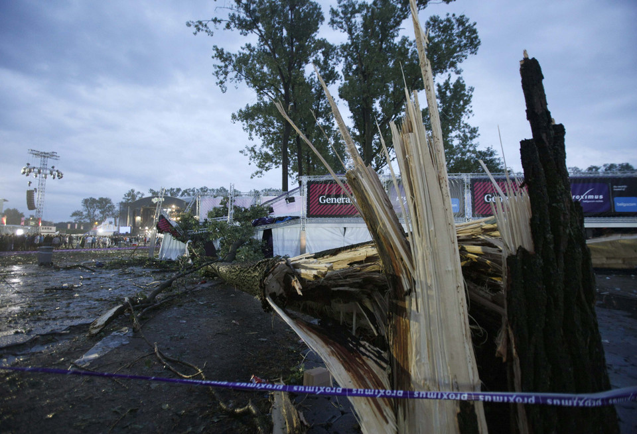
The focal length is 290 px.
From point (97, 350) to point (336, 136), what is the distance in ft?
62.8

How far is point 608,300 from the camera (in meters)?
5.18

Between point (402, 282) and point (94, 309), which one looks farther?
point (94, 309)

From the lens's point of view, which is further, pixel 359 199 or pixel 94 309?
pixel 94 309

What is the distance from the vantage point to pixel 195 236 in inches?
469

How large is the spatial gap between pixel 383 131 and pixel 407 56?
4671mm

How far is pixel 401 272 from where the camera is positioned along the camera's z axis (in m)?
1.39

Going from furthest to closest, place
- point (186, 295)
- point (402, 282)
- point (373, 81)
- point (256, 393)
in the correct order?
1. point (373, 81)
2. point (186, 295)
3. point (256, 393)
4. point (402, 282)

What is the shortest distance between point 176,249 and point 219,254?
4.67 meters

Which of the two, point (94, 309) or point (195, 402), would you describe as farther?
point (94, 309)

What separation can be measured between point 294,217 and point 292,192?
5.28ft

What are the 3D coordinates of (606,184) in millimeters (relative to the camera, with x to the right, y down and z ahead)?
(9695, -1096, 9836)

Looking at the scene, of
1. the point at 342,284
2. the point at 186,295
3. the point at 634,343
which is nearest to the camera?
the point at 342,284

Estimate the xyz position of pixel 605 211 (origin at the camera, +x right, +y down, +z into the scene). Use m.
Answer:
(9.70, -0.18, 9.87)

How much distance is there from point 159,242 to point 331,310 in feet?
84.5

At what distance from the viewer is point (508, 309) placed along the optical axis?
111 cm

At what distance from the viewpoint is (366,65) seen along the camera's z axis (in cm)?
1822

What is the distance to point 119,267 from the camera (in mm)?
12258

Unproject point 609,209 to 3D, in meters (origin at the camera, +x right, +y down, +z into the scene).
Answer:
(9.82, -0.27, 9.85)

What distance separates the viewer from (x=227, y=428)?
2.24 metres

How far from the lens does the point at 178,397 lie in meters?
2.64

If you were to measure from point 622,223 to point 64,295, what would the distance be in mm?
16374

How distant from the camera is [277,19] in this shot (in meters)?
18.2
